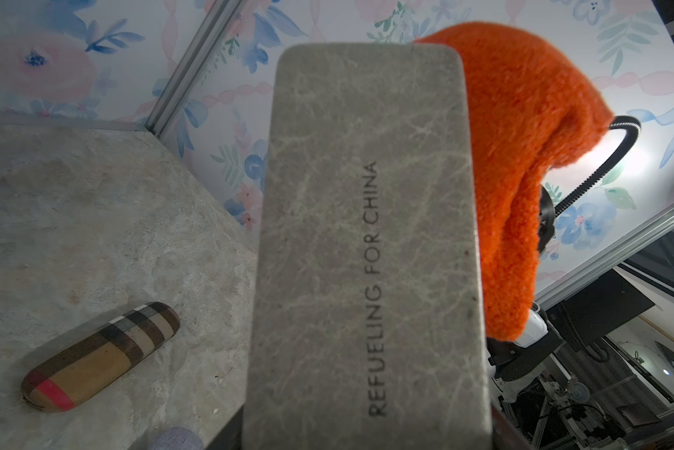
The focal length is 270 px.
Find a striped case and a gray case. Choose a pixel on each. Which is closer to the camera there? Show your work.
Striped case: pixel (100, 357), depth ≈ 31.1 cm
Gray case: pixel (364, 248), depth ≈ 7.4 cm
Compare the depths: 7.4 < 31.1
Answer: gray case
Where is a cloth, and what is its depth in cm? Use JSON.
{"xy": [529, 165], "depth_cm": 11.5}
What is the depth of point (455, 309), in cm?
7.1
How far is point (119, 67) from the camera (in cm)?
54.8
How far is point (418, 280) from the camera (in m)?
0.072
